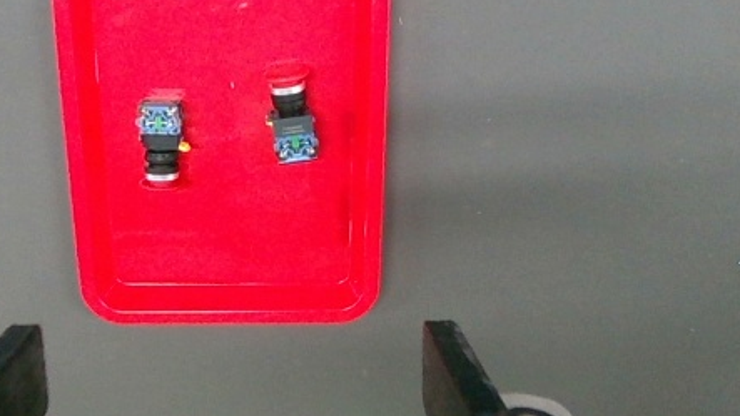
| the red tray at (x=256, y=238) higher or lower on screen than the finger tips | higher |
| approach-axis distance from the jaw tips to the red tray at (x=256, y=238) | 41.7 cm |
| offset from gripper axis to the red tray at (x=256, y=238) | 0.9 cm left, 8.1 cm down |
